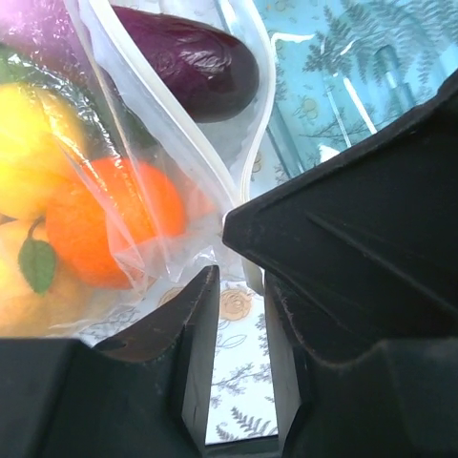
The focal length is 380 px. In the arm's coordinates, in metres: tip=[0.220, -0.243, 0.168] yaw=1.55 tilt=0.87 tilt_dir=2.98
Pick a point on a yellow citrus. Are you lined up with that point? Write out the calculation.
Yellow citrus: at (24, 167)
Spot straight below the gripper: (240, 277)
Error right in the picture ≈ -0.103 m
Error up in the picture ≈ 0.050 m
Picture right, in the arm's axes = (cos(yaw), sin(yaw)) = (cos(1.55), sin(1.55)) = (0.021, 1.000)
Picture up, in the arm's axes = (-sin(yaw), cos(yaw)) = (-1.000, 0.021)
Move = error right · picture right + error up · picture up = -0.103 · (0.021, 1.000) + 0.050 · (-1.000, 0.021) = (-0.052, -0.102) m
Goal = tip + move = (0.220, -0.243) + (-0.052, -0.102) = (0.168, -0.345) m
Length of the move = √((-0.052)² + (-0.102)²) = 0.114 m
Lined up (within 0.02 m)? 0.114 ≥ 0.02, so no
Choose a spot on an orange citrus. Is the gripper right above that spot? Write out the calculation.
Orange citrus: at (102, 217)
Spot straight below the gripper: (240, 277)
Error right in the picture ≈ -0.065 m
Error up in the picture ≈ 0.025 m
Picture right, in the arm's axes = (cos(yaw), sin(yaw)) = (cos(1.55), sin(1.55)) = (0.021, 1.000)
Picture up, in the arm's axes = (-sin(yaw), cos(yaw)) = (-1.000, 0.021)
Move = error right · picture right + error up · picture up = -0.065 · (0.021, 1.000) + 0.025 · (-1.000, 0.021) = (-0.026, -0.064) m
Goal = tip + move = (0.220, -0.243) + (-0.026, -0.064) = (0.194, -0.307) m
Length of the move = √((-0.026)² + (-0.064)²) = 0.069 m
Lined up (within 0.02 m)? 0.069 ≥ 0.02, so no
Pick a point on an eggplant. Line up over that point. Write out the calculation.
Eggplant: at (208, 69)
Spot straight below the gripper: (240, 277)
Error right in the picture ≈ -0.012 m
Error up in the picture ≈ 0.090 m
Picture right, in the arm's axes = (cos(yaw), sin(yaw)) = (cos(1.55), sin(1.55)) = (0.021, 1.000)
Picture up, in the arm's axes = (-sin(yaw), cos(yaw)) = (-1.000, 0.021)
Move = error right · picture right + error up · picture up = -0.012 · (0.021, 1.000) + 0.090 · (-1.000, 0.021) = (-0.090, -0.010) m
Goal = tip + move = (0.220, -0.243) + (-0.090, -0.010) = (0.130, -0.253) m
Length of the move = √((-0.090)² + (-0.010)²) = 0.091 m
Lined up to begin with (within 0.02 m)? 0.091 ≥ 0.02, so no
